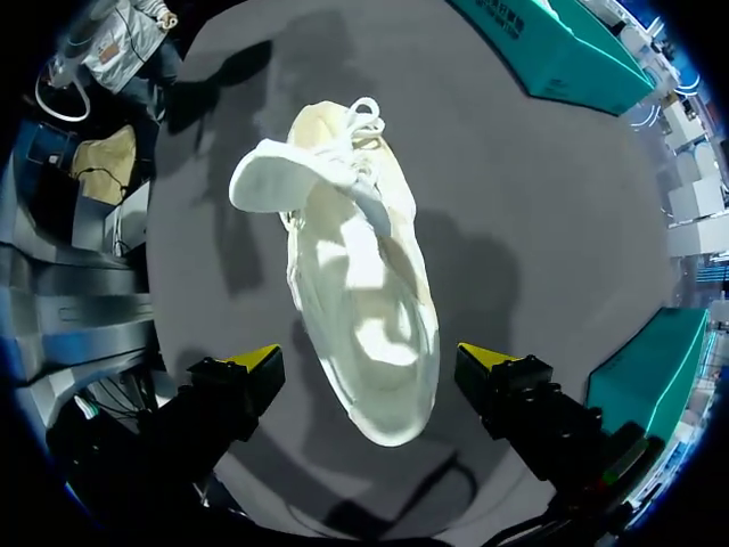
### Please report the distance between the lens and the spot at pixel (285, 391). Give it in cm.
Around 23.2cm.

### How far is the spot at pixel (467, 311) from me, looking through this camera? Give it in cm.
Around 22.5cm.

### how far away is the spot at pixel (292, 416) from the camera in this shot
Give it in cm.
Around 22.9cm.

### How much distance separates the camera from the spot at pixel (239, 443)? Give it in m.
Around 0.229m.

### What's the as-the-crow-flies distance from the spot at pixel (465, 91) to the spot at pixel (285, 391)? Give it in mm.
Around 427mm.

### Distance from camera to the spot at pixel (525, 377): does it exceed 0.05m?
Yes.

